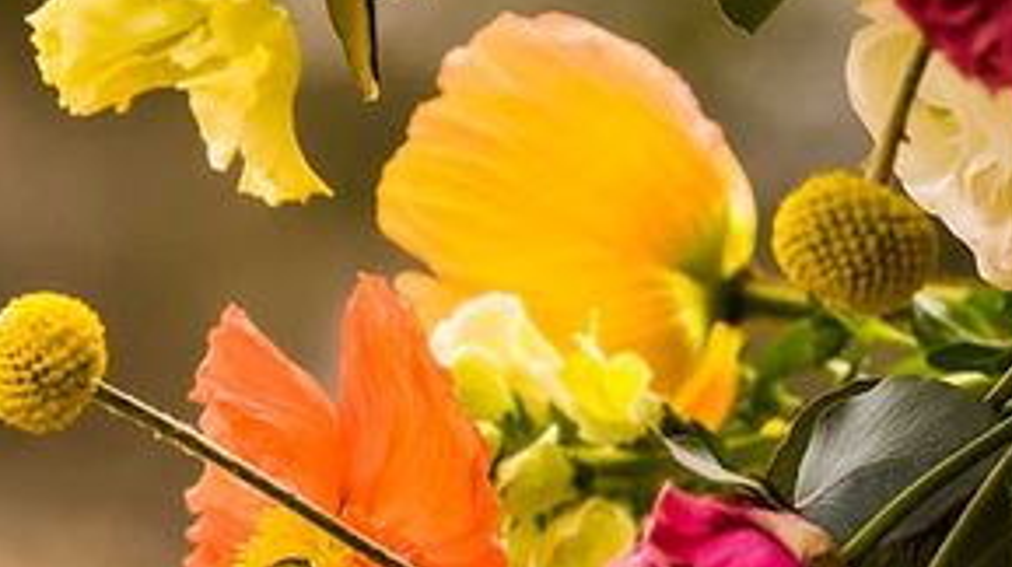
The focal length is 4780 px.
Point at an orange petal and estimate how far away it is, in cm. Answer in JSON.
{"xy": [572, 190], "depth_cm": 81.2}
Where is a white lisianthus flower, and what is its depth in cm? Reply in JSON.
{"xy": [1010, 173], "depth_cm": 70.6}
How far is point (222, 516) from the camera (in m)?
0.790
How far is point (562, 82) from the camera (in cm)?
80.7
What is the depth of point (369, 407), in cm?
75.7
